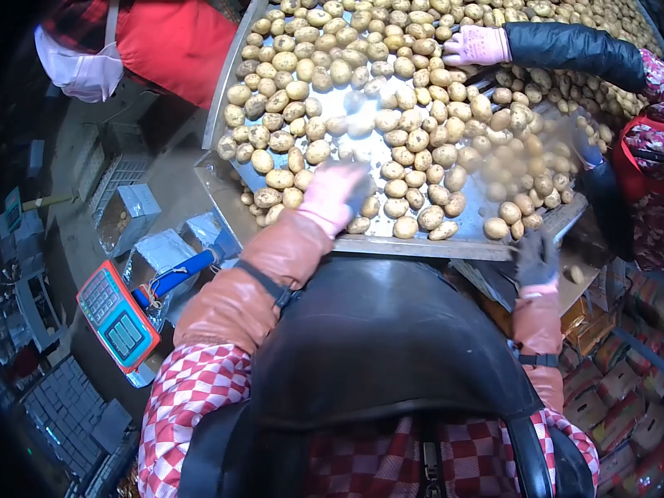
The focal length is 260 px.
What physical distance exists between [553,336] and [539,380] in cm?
8.2

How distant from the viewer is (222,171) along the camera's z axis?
773mm

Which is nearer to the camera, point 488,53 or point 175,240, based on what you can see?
point 488,53

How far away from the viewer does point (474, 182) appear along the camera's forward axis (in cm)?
50.2

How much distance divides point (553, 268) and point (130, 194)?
199.4 centimetres

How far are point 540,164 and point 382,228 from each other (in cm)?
40.8

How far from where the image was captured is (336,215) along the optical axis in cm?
39.7

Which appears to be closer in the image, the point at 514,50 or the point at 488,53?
the point at 514,50

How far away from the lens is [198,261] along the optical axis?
35.23 inches

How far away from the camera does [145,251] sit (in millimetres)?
849

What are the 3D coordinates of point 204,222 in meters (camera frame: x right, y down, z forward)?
(-0.644, -0.129, 1.168)

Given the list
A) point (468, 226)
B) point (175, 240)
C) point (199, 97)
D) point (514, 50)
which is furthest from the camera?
point (175, 240)

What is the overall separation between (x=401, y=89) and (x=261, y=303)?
0.470 m

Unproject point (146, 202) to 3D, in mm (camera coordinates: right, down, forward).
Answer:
(-1267, -303, 1368)

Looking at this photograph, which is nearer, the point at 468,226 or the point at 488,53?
the point at 488,53

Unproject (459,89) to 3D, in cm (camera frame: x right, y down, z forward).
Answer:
(24.7, -32.7, 39.6)

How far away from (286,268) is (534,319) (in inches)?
16.52

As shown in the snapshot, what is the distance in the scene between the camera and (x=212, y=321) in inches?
10.73

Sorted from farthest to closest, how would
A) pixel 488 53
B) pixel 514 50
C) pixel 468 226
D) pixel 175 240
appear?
pixel 175 240 > pixel 468 226 > pixel 488 53 > pixel 514 50

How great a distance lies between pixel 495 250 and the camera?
18.83 inches

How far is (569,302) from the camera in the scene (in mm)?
514

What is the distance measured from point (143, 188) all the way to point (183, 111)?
1.950 feet

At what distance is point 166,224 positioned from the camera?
1605 millimetres
